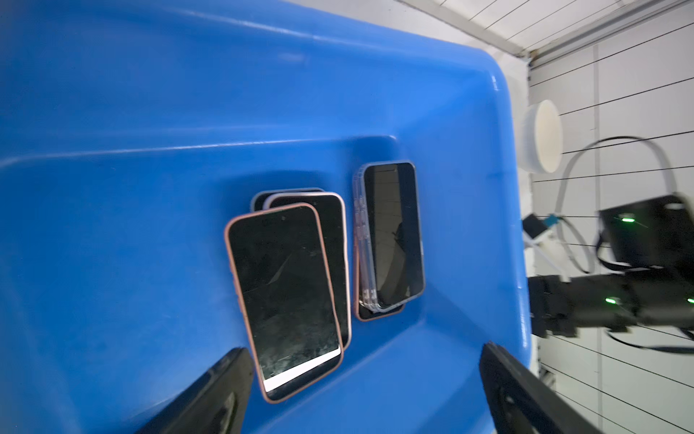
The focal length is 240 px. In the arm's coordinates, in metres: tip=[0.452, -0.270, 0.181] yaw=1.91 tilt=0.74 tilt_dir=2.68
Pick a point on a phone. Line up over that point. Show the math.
Phone: pixel (275, 247)
Going straight down, the gripper lands at: (273, 286)
Offset right in the picture: about 0.002 m
Offset up in the picture: about 0.029 m
Picture right, in the arm's axes = (cos(yaw), sin(yaw)) = (cos(1.91), sin(1.91)) = (-0.333, 0.943)
Picture up, in the arm's axes = (-sin(yaw), cos(yaw)) = (-0.943, -0.333)
Move = offset right * picture right + offset up * picture up = 0.002 * (-0.333, 0.943) + 0.029 * (-0.943, -0.333) = (-0.028, -0.008) m
New position = tip + move = (0.452, -0.270) + (-0.028, -0.008) = (0.424, -0.278) m
Distance to move = sqrt((-0.028)^2 + (-0.008)^2) = 0.029 m
Lined up to begin with (within 0.02 m)? 0.029 >= 0.02, so no
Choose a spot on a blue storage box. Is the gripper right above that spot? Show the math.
Blue storage box: pixel (172, 107)
Going straight down, the gripper lands at: (273, 286)
Offset right in the picture: about -0.065 m
Offset up in the picture: about 0.111 m
Picture right, in the arm's axes = (cos(yaw), sin(yaw)) = (cos(1.91), sin(1.91)) = (-0.333, 0.943)
Picture up, in the arm's axes = (-sin(yaw), cos(yaw)) = (-0.943, -0.333)
Move = offset right * picture right + offset up * picture up = -0.065 * (-0.333, 0.943) + 0.111 * (-0.943, -0.333) = (-0.083, -0.098) m
New position = tip + move = (0.452, -0.270) + (-0.083, -0.098) = (0.369, -0.368) m
Distance to move = sqrt((-0.083)^2 + (-0.098)^2) = 0.128 m
Lined up (within 0.02 m)? 0.128 >= 0.02, so no
